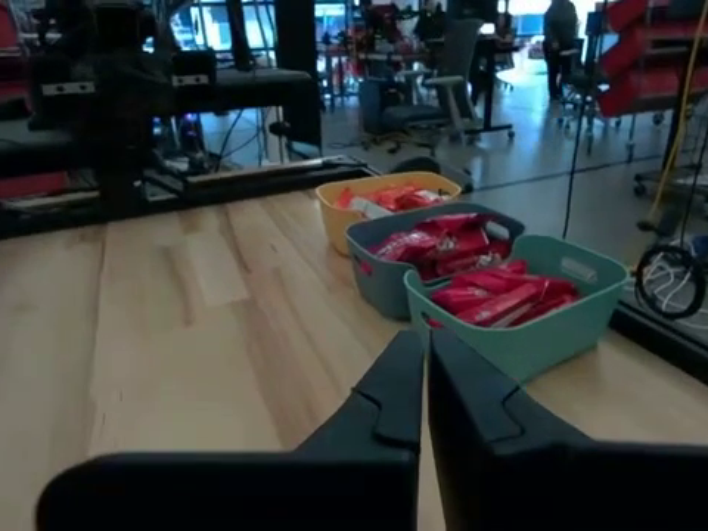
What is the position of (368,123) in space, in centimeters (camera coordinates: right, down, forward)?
(11.9, -118.9, 402.5)

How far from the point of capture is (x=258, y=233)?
1.966 feet

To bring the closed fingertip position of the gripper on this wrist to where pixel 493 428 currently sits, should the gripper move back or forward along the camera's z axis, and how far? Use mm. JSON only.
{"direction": "back", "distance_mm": 46}

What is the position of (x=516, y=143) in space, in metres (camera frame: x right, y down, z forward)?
(1.439, -1.072, 4.205)

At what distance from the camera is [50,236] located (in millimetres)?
634

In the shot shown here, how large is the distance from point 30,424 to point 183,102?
1.236 ft

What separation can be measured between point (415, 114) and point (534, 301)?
348.3cm

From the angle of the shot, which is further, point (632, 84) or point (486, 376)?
point (632, 84)

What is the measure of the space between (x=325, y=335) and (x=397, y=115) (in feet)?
11.442

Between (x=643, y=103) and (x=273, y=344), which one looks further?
(x=643, y=103)

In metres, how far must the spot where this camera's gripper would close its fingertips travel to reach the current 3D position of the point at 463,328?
0.195

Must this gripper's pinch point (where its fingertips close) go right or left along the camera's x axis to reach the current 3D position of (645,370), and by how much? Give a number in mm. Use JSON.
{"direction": "right", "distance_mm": 192}

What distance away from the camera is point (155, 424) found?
1.022 feet

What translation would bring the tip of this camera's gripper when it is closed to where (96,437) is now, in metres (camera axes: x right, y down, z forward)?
(-0.175, 0.089, 0.195)

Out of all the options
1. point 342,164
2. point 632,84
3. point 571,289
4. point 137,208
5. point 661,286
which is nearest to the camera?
point 571,289

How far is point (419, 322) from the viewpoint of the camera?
34.2cm

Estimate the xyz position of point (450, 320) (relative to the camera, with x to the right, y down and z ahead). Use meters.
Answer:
(0.061, 0.035, 0.303)

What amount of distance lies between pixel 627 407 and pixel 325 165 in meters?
0.640

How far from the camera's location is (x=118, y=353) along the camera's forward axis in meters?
0.384

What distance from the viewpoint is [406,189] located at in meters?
0.568

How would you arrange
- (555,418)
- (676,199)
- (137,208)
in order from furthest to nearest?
(676,199)
(137,208)
(555,418)

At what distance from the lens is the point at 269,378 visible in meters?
0.347

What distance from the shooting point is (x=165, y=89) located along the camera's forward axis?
535 mm

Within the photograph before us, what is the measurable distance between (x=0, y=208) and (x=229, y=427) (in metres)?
0.523

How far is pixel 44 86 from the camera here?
1.527ft

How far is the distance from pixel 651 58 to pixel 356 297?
411.5cm
